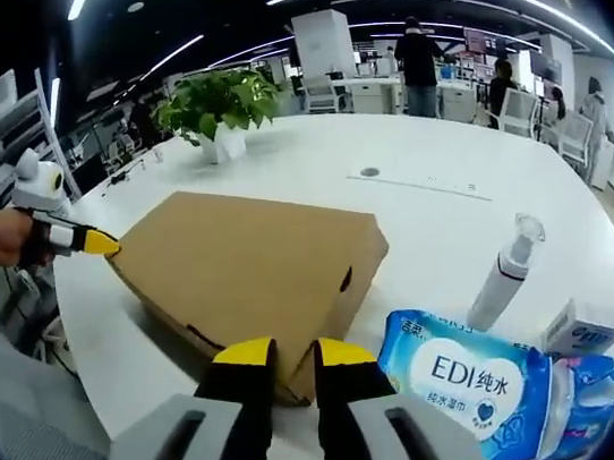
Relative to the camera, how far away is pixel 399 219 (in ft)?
1.105

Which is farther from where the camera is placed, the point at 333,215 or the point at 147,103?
the point at 147,103

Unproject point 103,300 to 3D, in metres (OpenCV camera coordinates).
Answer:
(-0.349, 0.122, 0.287)

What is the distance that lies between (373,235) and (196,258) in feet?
0.473

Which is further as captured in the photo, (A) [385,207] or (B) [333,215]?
(A) [385,207]

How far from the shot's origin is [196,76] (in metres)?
0.498

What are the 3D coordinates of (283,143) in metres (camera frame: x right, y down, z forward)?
(-0.073, -0.281, 0.735)

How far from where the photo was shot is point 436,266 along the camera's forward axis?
25.5 cm

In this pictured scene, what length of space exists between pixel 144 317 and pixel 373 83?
3.205m

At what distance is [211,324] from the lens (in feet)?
0.437

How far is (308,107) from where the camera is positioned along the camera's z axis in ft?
10.313

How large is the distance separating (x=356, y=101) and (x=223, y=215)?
3143mm

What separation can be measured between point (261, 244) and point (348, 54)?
5826 mm

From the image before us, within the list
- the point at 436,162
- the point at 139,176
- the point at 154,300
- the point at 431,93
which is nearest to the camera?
the point at 154,300

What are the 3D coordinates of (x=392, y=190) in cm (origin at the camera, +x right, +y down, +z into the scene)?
(15.2, -6.9, 40.1)

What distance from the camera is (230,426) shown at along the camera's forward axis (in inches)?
1.87

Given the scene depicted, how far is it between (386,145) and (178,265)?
22.75 inches

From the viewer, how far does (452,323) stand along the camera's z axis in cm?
15.7

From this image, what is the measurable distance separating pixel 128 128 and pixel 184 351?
250.20 inches

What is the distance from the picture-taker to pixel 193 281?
0.536 ft

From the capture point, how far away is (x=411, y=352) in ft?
0.490

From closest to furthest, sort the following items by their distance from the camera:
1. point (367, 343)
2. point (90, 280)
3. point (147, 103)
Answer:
point (367, 343), point (90, 280), point (147, 103)

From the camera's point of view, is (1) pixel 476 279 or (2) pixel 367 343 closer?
(2) pixel 367 343
